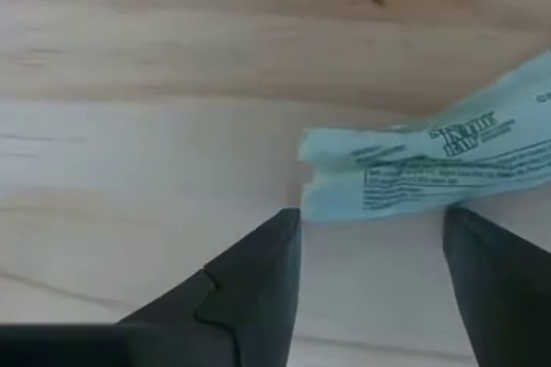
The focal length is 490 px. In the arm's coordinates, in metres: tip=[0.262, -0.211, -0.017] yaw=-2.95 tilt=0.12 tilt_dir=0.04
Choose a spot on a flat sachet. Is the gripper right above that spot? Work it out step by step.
Flat sachet: at (456, 155)
Spot straight below the gripper: (376, 226)
Gap right in the picture: about 0.014 m
Gap up in the picture: about 0.021 m
Picture right, in the arm's axes = (cos(yaw), sin(yaw)) = (cos(-2.95), sin(-2.95)) = (-0.982, -0.190)
Picture up, in the arm's axes = (-sin(yaw), cos(yaw)) = (0.190, -0.982)
Move = gap right * picture right + gap up * picture up = 0.014 * (-0.982, -0.190) + 0.021 * (0.190, -0.982) = (-0.010, -0.023) m
New position = tip + move = (0.262, -0.211) + (-0.010, -0.023) = (0.252, -0.234) m
Length of the move = sqrt((-0.010)^2 + (-0.023)^2) = 0.025 m
Lined up (within 0.02 m)? 0.025 >= 0.02, so no
